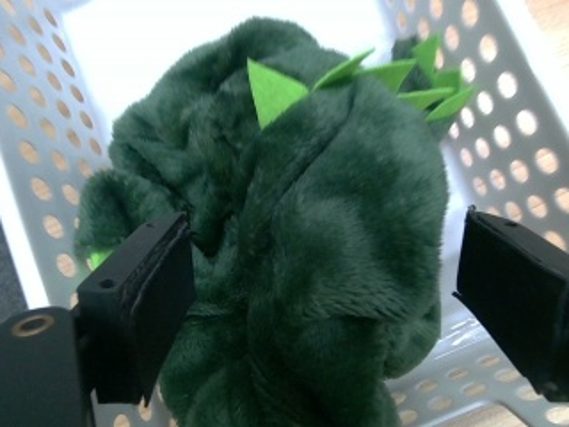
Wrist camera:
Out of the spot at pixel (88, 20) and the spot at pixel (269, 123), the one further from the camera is the spot at pixel (88, 20).
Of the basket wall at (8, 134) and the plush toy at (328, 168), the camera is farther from the basket wall.
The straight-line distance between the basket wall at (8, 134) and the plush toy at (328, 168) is 4.2 in.
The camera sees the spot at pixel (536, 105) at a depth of 4.7 in.
